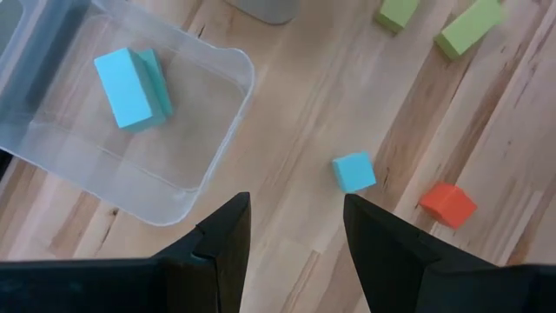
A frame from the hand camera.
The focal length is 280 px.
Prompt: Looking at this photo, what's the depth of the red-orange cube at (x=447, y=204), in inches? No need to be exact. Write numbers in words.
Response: Ten inches.

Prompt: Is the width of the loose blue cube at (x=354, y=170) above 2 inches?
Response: No.

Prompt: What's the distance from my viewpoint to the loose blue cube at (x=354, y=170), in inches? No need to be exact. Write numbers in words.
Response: Ten inches.

